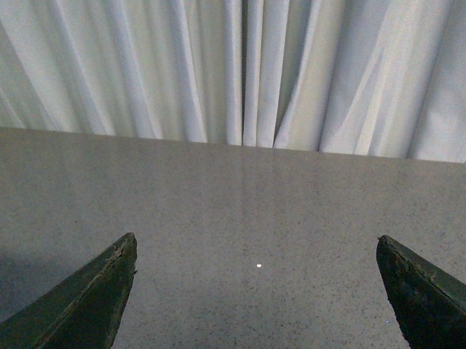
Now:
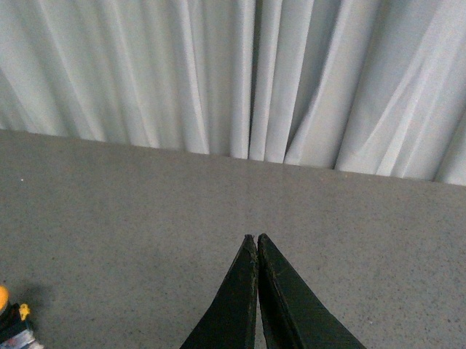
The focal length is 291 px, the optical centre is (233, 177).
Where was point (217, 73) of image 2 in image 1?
[212, 69]
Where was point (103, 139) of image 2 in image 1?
[113, 133]
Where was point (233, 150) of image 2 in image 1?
[228, 139]
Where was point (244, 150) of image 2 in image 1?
[238, 138]
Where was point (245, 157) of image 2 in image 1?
[239, 144]
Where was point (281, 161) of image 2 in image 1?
[271, 146]
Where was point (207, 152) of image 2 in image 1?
[205, 141]
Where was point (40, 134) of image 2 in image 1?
[57, 131]
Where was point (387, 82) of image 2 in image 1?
[355, 70]
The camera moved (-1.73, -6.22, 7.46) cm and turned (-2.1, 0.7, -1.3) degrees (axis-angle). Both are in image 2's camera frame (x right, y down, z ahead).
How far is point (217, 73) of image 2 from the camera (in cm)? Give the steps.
Same point in image 1: (212, 69)
Lens distortion: small
Without the rotation = (212, 69) rotated by (2.1, -0.7, 1.3) degrees = (211, 56)
Shift in y = 56 - 73 = -17 px
Pixels from centre = 56 - 177 = -121 px
Depth = (focal length · move down - pixels from centre · move ahead) / shift = (291 · (-6.22) - (-121) · 7.46) / (-17) = (-1810.02 - (-902.66)) / (-17) = -907.36 / (-17) = 53.4 cm
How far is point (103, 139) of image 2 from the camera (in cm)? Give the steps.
Same point in image 1: (113, 133)
Lens distortion: small
Without the rotation = (113, 133) rotated by (2.1, -0.7, 1.3) degrees = (109, 119)
Shift in y = 119 - 139 = -20 px
Pixels from centre = 119 - 177 = -58 px
Depth = (focal length · move down - pixels from centre · move ahead) / shift = (291 · (-6.22) - (-58) · 7.46) / (-20) = (-1810.02 - (-432.68)) / (-20) = -1377.34 / (-20) = 68.9 cm
